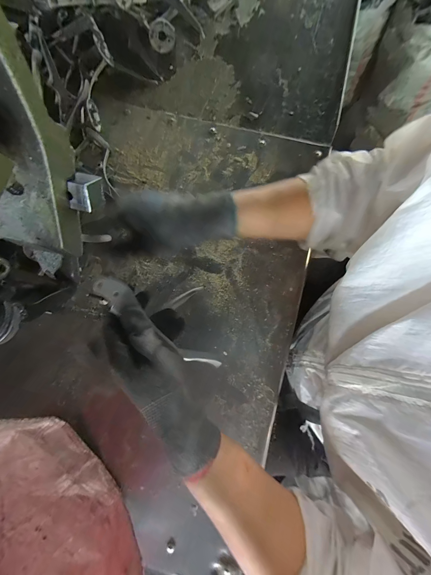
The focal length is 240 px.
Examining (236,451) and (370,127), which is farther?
(370,127)

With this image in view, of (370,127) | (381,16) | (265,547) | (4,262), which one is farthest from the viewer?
(370,127)

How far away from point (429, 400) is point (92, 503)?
39.5 centimetres

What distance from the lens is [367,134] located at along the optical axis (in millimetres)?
1041

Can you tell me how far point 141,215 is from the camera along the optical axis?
0.249 metres

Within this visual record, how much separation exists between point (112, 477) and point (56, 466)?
71 millimetres

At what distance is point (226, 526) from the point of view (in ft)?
0.627

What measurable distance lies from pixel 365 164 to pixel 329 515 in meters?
0.351

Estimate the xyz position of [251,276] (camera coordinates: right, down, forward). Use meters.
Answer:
(0.055, -0.016, 0.363)

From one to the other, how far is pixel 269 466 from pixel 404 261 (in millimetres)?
390

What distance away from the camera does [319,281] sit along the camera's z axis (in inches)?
19.92

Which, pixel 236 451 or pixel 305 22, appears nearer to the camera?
pixel 236 451

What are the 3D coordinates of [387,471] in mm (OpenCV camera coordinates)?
(110, 118, 153)

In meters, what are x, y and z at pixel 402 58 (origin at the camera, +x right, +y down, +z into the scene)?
(0.595, -0.730, 0.759)

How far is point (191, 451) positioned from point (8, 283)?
34.3 cm

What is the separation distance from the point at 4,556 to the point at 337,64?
0.903 metres

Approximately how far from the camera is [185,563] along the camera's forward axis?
0.298 meters

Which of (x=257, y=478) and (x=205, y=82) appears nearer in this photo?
(x=257, y=478)

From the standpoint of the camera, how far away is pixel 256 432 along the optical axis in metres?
0.320

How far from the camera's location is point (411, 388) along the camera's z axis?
16.4cm

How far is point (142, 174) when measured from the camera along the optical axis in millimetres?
391

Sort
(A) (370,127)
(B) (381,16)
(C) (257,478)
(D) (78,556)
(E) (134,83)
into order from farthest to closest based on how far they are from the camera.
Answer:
1. (A) (370,127)
2. (B) (381,16)
3. (E) (134,83)
4. (D) (78,556)
5. (C) (257,478)

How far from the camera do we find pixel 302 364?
13.54 inches
